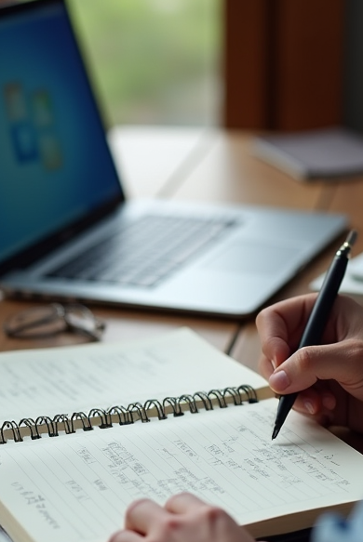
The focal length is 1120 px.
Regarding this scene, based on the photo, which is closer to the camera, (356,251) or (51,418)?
(51,418)

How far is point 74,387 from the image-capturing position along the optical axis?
944 mm

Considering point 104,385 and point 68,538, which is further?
point 104,385

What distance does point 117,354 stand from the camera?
1.03 m

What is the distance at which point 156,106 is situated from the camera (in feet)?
9.04

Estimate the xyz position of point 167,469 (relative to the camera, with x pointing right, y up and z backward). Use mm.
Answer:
(-10, -137, -768)

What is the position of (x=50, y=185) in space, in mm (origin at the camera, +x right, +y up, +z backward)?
(-162, 106, -1387)

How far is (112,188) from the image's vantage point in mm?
1549

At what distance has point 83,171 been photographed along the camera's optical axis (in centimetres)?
147

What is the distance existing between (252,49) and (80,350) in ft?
5.32

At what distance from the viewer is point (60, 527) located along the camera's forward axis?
683 millimetres

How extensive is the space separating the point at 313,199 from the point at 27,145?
0.50 meters

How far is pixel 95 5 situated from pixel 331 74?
604 millimetres

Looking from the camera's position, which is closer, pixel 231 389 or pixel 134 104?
pixel 231 389

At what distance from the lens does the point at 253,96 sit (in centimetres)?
257

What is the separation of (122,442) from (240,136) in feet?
4.49

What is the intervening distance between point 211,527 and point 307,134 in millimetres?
1456

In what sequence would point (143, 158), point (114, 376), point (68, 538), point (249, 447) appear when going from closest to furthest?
point (68, 538) < point (249, 447) < point (114, 376) < point (143, 158)

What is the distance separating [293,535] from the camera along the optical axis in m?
0.71

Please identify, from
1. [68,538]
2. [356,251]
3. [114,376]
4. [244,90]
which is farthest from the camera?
[244,90]

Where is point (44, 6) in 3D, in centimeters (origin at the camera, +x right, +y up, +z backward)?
(-18, 35, -148)

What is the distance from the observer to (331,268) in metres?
0.94

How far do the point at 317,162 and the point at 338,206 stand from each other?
0.21 meters
